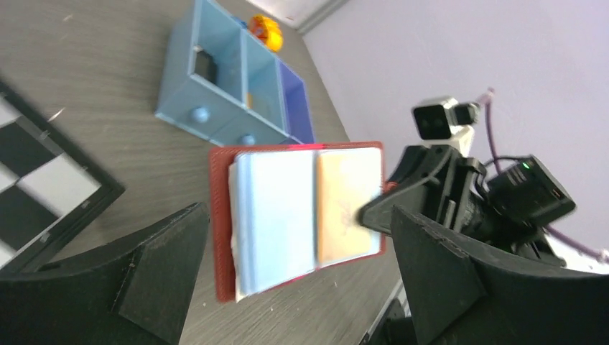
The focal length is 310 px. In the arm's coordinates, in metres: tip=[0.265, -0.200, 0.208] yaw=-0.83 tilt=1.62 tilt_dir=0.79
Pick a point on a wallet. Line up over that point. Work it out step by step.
Wallet: at (276, 215)
Spot straight below the gripper: (114, 309)
Error right in the image ~ 0.030 m
Error up in the image ~ 0.035 m
Image right, in the arm's axes = (cos(yaw), sin(yaw)) = (cos(-0.83), sin(-0.83)) = (0.675, -0.738)
Image up, in the arm's axes = (-sin(yaw), cos(yaw)) = (0.738, 0.675)
Move = error right * image right + error up * image up = 0.030 * (0.675, -0.738) + 0.035 * (0.738, 0.675) = (0.046, 0.001) m
New position = tip + move = (0.265, -0.200) + (0.046, 0.001) = (0.311, -0.199) m
Length of the move = sqrt(0.046**2 + 0.001**2) = 0.046 m
Lined up already (within 0.02 m)? 0.046 >= 0.02, so no
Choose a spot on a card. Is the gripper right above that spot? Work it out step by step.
Card: at (348, 205)
Spot straight below the gripper: (114, 309)
Error right in the image ~ 0.087 m
Error up in the image ~ 0.065 m
Image right, in the arm's axes = (cos(yaw), sin(yaw)) = (cos(-0.83), sin(-0.83)) = (0.675, -0.738)
Image up, in the arm's axes = (-sin(yaw), cos(yaw)) = (0.738, 0.675)
Move = error right * image right + error up * image up = 0.087 * (0.675, -0.738) + 0.065 * (0.738, 0.675) = (0.107, -0.020) m
New position = tip + move = (0.265, -0.200) + (0.107, -0.020) = (0.372, -0.220) m
Length of the move = sqrt(0.107**2 + (-0.020)**2) = 0.109 m
Lined up (within 0.02 m)? 0.109 >= 0.02, so no
